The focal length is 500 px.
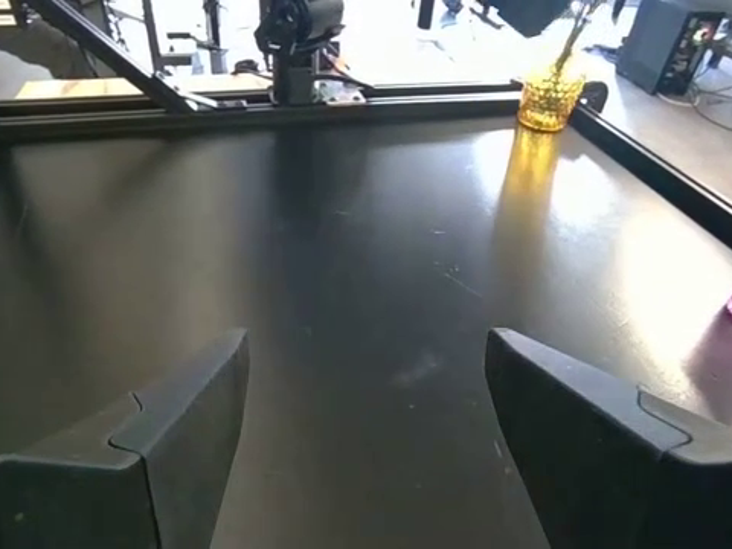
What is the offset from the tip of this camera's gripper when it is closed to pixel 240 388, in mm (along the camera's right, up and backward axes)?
(-27, -4, 16)

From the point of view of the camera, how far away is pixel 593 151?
609 millimetres

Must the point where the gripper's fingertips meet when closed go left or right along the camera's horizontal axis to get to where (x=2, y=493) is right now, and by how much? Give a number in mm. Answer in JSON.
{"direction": "left", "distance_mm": 28}

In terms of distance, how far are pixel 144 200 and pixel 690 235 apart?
51.4 centimetres

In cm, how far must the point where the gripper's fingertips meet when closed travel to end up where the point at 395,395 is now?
21.0

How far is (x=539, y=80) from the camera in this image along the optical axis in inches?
24.30

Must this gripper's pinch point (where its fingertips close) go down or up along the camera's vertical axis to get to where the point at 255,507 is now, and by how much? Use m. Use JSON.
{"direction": "down", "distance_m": 0.102}

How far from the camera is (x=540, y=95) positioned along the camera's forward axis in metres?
0.62

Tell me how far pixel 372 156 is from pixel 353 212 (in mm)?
121

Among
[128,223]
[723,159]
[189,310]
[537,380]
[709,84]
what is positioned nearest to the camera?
[537,380]

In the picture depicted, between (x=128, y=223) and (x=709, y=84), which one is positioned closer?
(x=128, y=223)

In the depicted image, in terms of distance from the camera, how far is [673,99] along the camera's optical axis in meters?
3.11

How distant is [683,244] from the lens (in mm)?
469

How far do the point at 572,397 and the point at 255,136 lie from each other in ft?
1.82

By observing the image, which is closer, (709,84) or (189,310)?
(189,310)

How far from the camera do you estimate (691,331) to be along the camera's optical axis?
1.247 ft

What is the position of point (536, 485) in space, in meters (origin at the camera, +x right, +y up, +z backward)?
(0.030, -0.038, -0.091)

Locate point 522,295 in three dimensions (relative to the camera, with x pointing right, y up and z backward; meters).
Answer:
(0.121, -0.016, -0.395)

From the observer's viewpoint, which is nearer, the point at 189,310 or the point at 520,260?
the point at 189,310

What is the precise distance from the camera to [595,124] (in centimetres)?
63.2

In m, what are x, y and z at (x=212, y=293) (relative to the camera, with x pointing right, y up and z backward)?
(-0.116, -0.014, -0.367)

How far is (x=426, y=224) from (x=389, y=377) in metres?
0.18

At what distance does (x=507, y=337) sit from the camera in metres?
0.10

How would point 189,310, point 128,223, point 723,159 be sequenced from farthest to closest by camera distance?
point 723,159 → point 128,223 → point 189,310

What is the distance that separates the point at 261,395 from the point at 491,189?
33.3 centimetres

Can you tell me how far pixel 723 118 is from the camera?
2.90m

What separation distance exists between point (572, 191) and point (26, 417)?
0.51 m
